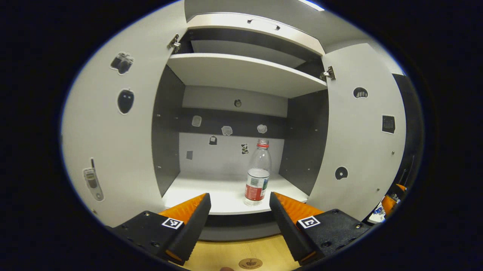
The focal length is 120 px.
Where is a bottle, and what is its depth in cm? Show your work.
Pixel: (260, 161)
Edges: (247, 170), (269, 174)
Size in pixels = sqrt((269 - 247)^2 + (174 - 170)^2) = 22 px
True size ≈ 5.8 cm
Depth = focal length * true size / size in pixels = 120 * 5.8 / 22 = 31.6 cm
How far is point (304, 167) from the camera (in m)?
0.41
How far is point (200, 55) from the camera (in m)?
0.23
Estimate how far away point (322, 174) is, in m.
0.30
